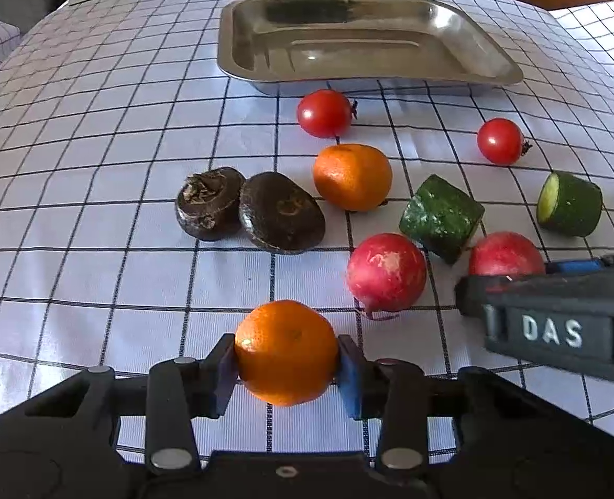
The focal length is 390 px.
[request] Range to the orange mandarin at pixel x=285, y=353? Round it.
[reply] 13cm
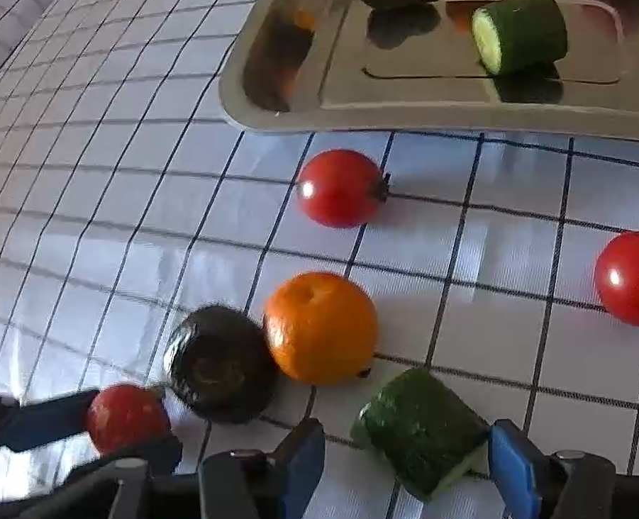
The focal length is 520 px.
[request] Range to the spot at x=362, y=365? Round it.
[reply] 19cm
